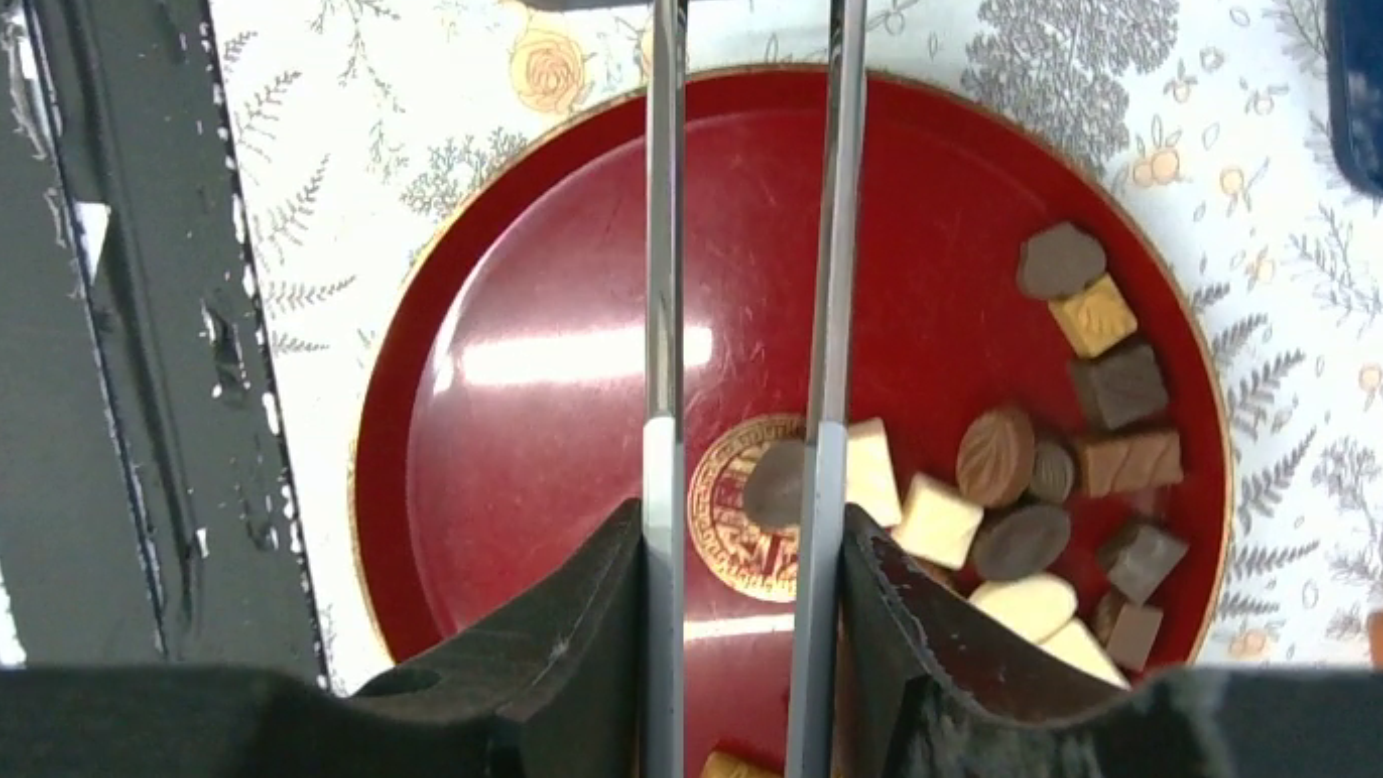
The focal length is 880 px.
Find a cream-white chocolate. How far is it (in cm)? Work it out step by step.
Location: (938, 514)
Edge pixels: (903, 510), (972, 539)
Apparent size = √((972 − 903)² + (539 − 510)²) = 75 px
Actual size ≈ 2.6 cm
Depth = focal length × actual size ÷ apparent size = 880 × 2.6 ÷ 75 = 30.5 cm
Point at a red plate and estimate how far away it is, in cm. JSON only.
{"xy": [505, 394], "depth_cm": 31.6}
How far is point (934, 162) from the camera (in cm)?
29.5
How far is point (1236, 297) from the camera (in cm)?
30.5
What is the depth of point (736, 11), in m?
0.293
